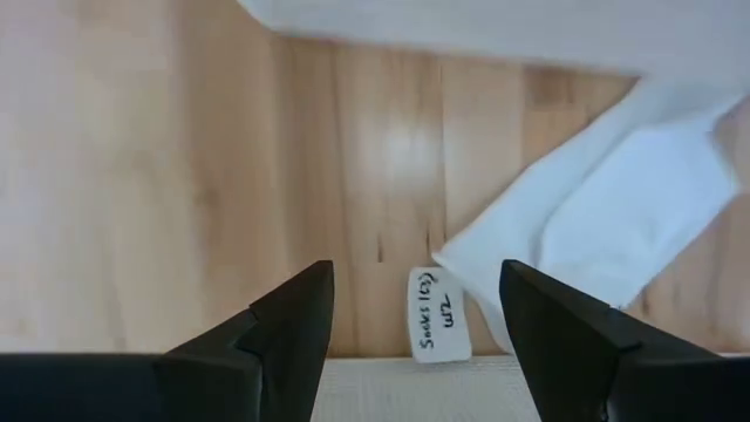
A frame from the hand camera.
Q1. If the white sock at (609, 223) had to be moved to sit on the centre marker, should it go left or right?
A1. left

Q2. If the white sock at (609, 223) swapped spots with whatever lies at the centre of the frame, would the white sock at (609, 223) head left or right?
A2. left

